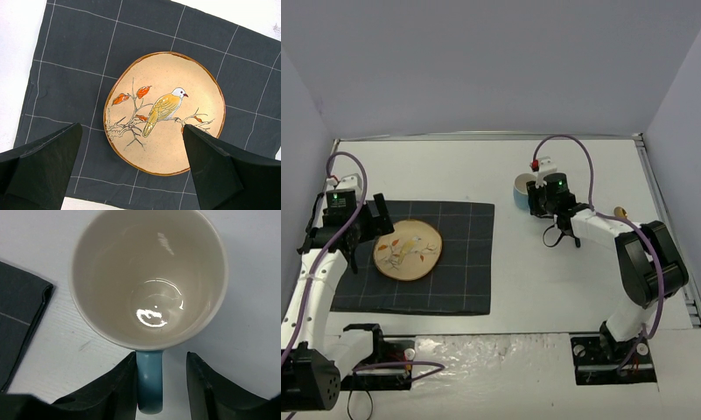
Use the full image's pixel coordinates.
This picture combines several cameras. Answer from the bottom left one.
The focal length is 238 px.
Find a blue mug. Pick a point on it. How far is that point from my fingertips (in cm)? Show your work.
Where the fingertips would meet: at (162, 357), depth ≈ 14.9 cm
Blue mug: at (149, 271), depth ≈ 17.4 cm
Forward = object depth - fingertip depth = 17.4 - 14.9 = 2.5 cm
Right of the fingertips ≈ -0.9 cm
Down from the fingertips ≈ -5.9 cm
Straight-line distance = √(forward² + right² + down²) = √(2.5² + (-0.9)² + (-5.9)²) = 6.5 cm
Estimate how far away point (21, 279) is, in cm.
21.8
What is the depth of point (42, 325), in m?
0.218
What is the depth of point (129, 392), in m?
0.111
